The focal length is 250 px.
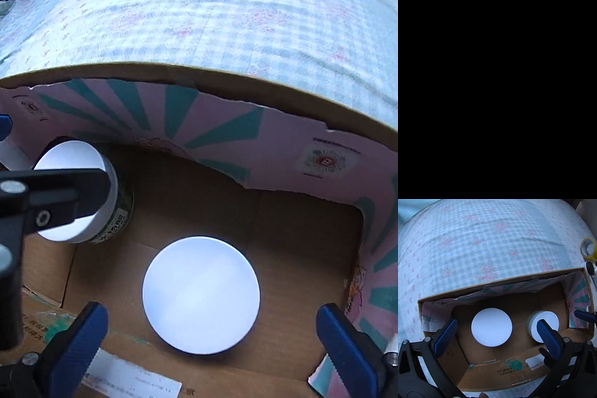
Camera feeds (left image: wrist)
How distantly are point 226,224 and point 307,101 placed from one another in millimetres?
104

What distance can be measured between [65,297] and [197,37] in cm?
27.9

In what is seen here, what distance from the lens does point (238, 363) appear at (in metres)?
0.146

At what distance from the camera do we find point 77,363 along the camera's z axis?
71 mm

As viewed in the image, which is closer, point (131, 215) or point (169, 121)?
point (169, 121)

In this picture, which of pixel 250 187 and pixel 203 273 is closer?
pixel 203 273

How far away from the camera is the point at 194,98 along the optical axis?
0.110 meters

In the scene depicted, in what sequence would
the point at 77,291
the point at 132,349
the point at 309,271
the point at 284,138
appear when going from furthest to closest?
the point at 77,291 → the point at 309,271 → the point at 132,349 → the point at 284,138

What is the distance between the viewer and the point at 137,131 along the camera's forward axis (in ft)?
0.535

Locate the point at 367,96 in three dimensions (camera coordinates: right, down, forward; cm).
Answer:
(15.4, -10.3, 17.9)

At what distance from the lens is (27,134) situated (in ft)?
0.596

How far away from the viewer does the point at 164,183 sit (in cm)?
18.5

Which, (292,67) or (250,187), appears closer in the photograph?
(250,187)

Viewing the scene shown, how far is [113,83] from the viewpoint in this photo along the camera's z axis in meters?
0.117

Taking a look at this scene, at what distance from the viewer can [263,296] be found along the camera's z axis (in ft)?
0.515

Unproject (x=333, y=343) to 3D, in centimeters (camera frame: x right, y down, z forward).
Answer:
(5.6, 5.8, 7.8)

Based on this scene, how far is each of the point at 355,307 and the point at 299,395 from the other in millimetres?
68

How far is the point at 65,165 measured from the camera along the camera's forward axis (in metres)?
0.145

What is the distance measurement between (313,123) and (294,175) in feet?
0.165

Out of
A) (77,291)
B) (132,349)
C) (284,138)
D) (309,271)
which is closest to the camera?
(284,138)

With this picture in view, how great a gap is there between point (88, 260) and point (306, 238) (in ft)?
0.554

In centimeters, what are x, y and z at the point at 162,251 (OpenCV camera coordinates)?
(-2.1, 3.0, 13.7)
